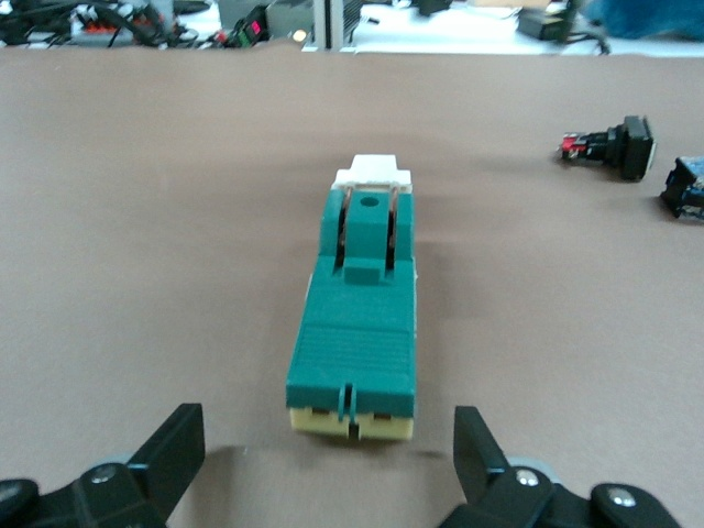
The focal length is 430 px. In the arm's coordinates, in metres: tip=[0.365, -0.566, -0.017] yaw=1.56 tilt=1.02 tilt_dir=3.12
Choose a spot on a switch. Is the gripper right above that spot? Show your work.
Switch: pixel (358, 319)
Where the gripper would land: (328, 429)
Gap right in the image: about 0.011 m
Gap up in the image: about 0.021 m
Image right, in the arm's axes = (cos(yaw), sin(yaw)) = (cos(1.56), sin(1.56)) = (0.011, 1.000)
Image up, in the arm's axes = (-sin(yaw), cos(yaw)) = (-1.000, 0.011)
Move = gap right * image right + gap up * image up = 0.011 * (0.011, 1.000) + 0.021 * (-1.000, 0.011) = (-0.021, 0.011) m
New position = tip + move = (0.365, -0.566) + (-0.021, 0.011) = (0.344, -0.555) m
Length of the move = sqrt((-0.021)^2 + 0.011^2) = 0.024 m
Lined up (within 0.02 m)? 0.024 >= 0.02, so no
